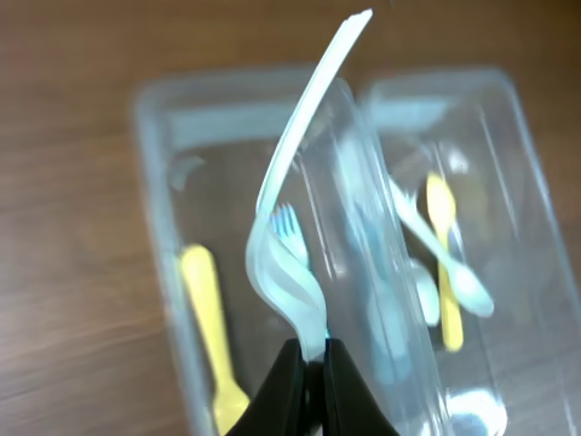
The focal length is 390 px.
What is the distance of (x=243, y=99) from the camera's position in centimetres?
26.4

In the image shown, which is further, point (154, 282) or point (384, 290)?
point (384, 290)

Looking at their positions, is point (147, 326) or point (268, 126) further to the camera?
point (268, 126)

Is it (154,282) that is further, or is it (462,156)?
(462,156)

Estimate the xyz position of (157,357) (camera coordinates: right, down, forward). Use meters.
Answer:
(-0.095, 0.101, 0.289)

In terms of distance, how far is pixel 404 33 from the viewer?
0.394 meters

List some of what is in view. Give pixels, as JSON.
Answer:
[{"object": "white plastic utensil", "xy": [276, 173]}]

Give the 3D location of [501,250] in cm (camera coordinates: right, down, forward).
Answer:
(21.0, 3.2, 37.5)

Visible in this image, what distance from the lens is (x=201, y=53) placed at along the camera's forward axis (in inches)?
13.34

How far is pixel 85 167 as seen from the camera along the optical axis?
0.987 ft

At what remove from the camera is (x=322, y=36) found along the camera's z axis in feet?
1.215

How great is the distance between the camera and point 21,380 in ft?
0.879

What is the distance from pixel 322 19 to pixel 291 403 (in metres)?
0.381

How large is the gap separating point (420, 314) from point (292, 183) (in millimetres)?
158

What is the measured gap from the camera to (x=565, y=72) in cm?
44.1

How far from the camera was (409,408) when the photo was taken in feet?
1.061

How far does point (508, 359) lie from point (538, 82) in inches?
12.07

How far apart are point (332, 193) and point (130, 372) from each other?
0.207 m
